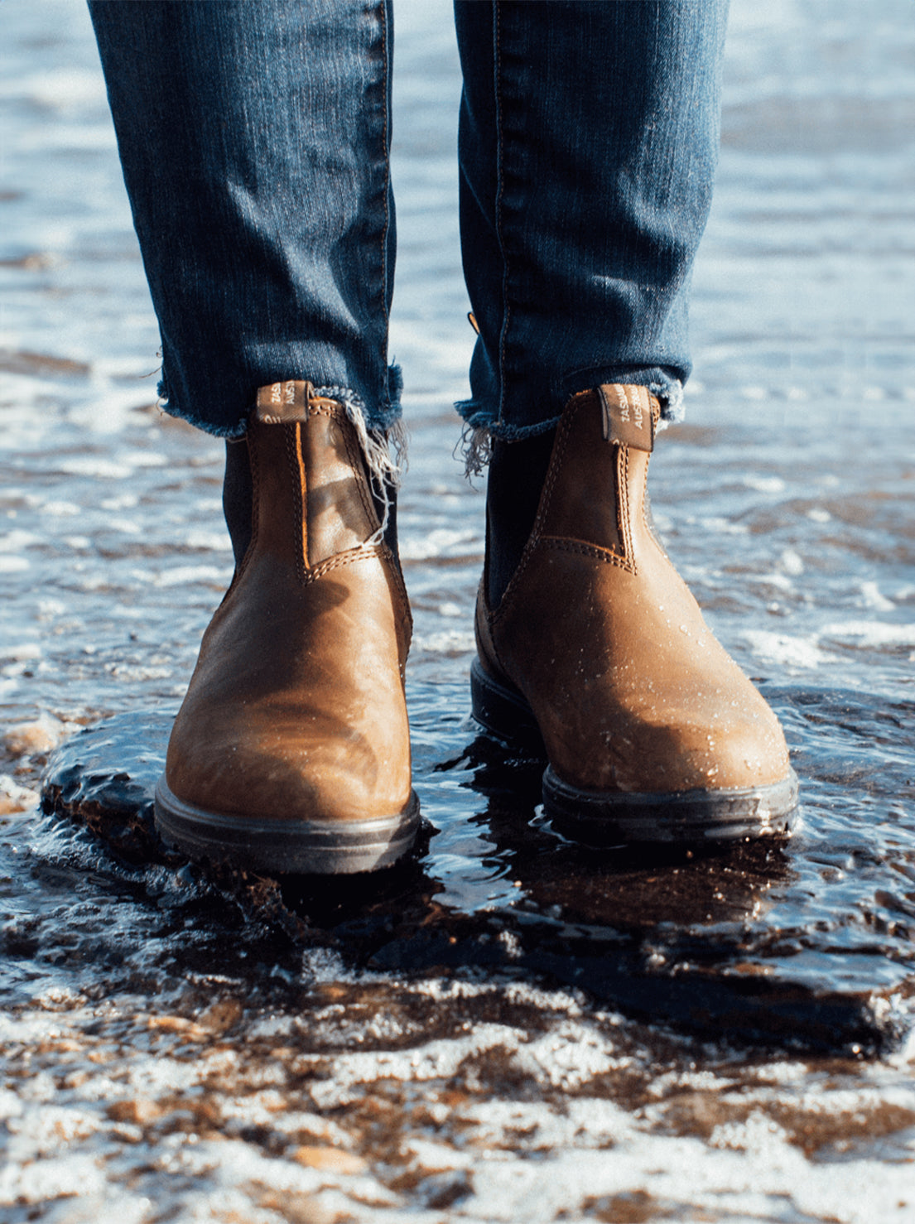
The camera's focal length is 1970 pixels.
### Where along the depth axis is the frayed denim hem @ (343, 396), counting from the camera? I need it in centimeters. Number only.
82.5

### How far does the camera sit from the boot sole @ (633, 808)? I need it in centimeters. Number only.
79.1

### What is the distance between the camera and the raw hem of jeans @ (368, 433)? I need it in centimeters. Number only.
84.8

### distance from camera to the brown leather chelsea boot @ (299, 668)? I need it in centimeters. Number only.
81.4

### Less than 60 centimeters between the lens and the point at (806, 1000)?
no

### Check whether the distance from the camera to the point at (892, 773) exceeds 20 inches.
yes

